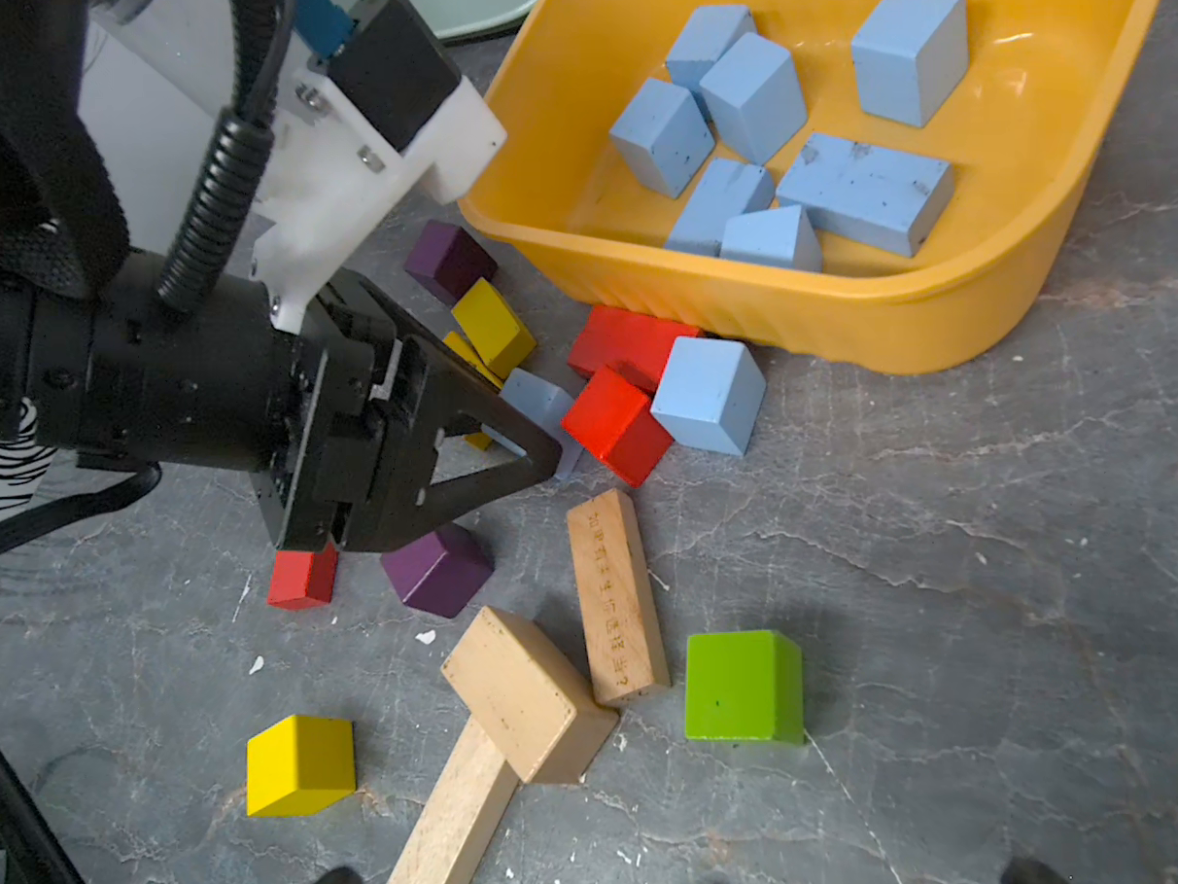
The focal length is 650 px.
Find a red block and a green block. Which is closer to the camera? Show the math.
Red block: at (609, 422), depth ≈ 24.9 cm
Green block: at (745, 665), depth ≈ 19.6 cm
Compare the depths: 19.6 < 24.9
Closer to the camera: green block
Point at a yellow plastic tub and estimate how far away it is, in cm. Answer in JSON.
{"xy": [1063, 5], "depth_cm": 22.8}
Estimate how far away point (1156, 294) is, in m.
0.21
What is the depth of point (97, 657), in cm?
40.9
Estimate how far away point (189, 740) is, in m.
0.35
